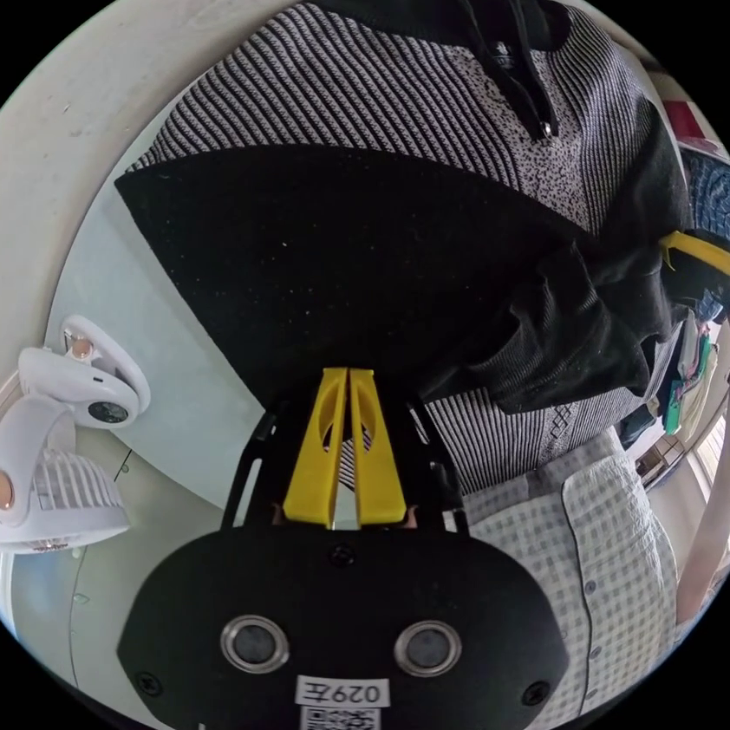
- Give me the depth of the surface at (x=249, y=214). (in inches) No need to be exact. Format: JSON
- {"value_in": 4}
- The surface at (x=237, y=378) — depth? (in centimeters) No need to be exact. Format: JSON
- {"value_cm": 19}
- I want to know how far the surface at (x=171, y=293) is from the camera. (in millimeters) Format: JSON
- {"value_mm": 140}
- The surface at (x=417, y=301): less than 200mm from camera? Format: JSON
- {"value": true}
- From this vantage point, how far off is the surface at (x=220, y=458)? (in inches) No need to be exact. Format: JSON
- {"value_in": 11}
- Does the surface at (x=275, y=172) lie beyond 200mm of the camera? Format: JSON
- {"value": false}
